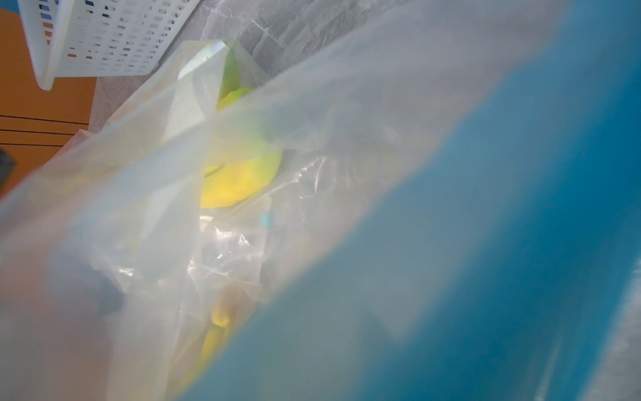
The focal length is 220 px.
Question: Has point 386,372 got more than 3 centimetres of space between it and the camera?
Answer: yes

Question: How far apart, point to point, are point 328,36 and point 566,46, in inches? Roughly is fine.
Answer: 5

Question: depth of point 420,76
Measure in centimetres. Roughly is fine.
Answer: 14

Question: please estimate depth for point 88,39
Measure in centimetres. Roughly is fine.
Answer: 22

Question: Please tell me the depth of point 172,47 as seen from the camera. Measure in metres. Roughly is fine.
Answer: 0.29

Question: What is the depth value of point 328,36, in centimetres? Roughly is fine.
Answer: 17

